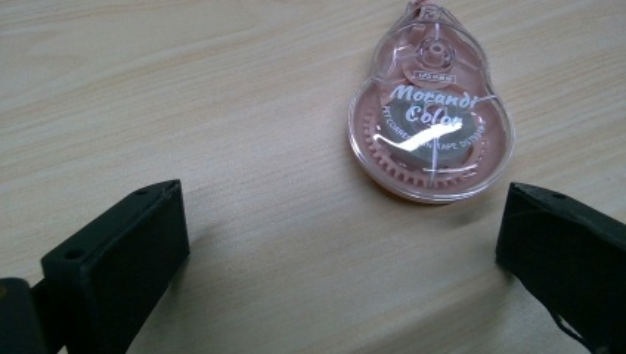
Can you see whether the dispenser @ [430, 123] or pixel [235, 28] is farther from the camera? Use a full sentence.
Between the dispenser @ [430, 123] and pixel [235, 28], the greater distance from the camera belongs to pixel [235, 28].
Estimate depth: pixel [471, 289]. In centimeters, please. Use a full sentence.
The range from the camera to pixel [471, 289] is 9.2cm.
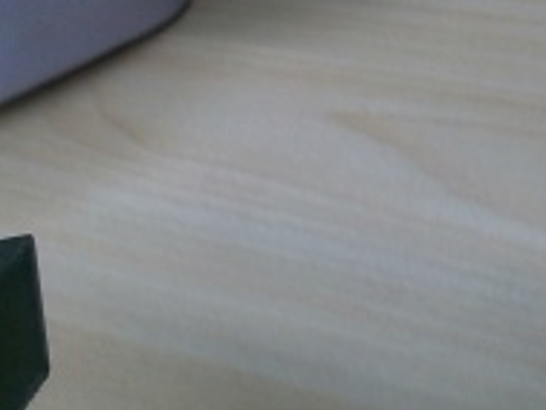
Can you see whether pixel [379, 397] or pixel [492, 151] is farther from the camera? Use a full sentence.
Between pixel [379, 397] and pixel [492, 151], the greater distance from the camera belongs to pixel [492, 151].
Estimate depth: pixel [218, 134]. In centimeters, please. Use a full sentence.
The range from the camera to pixel [218, 134] is 16.4cm.
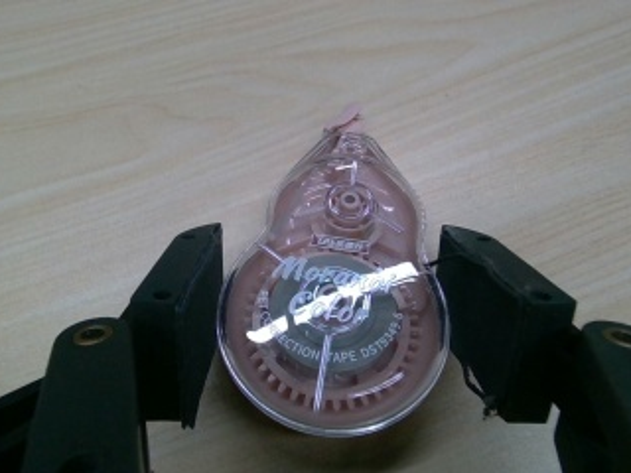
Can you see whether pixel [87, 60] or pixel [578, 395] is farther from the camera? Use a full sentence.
Between pixel [87, 60] and pixel [578, 395], the greater distance from the camera belongs to pixel [87, 60].
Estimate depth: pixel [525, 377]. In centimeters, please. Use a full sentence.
The range from the camera to pixel [525, 377] is 7.3cm.
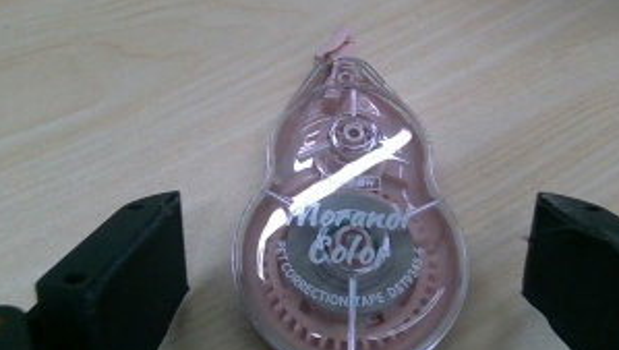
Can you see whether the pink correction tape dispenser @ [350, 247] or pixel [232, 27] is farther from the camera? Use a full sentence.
Between the pink correction tape dispenser @ [350, 247] and pixel [232, 27], the greater distance from the camera belongs to pixel [232, 27].
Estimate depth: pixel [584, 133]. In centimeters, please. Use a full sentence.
The range from the camera to pixel [584, 133] is 13.3cm.
